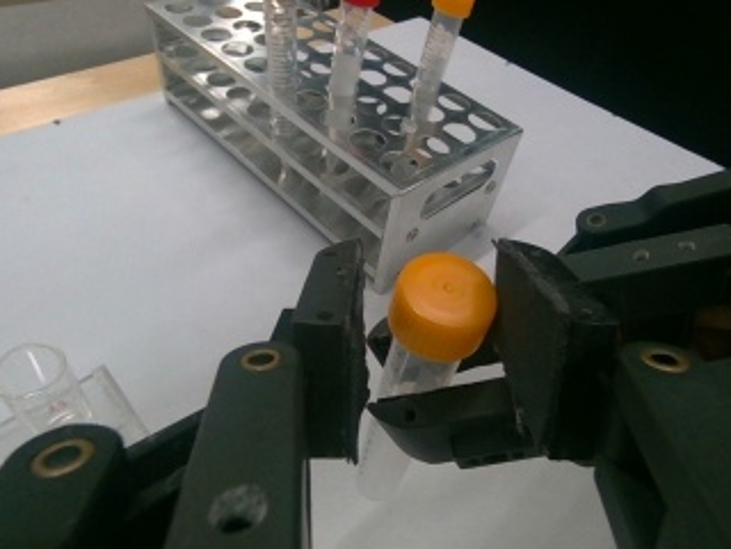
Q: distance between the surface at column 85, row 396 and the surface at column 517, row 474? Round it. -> Just about 17cm.
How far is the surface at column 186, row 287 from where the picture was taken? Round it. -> The surface at column 186, row 287 sits about 27cm away.
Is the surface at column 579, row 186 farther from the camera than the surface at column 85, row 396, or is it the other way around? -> The surface at column 579, row 186 is further away.
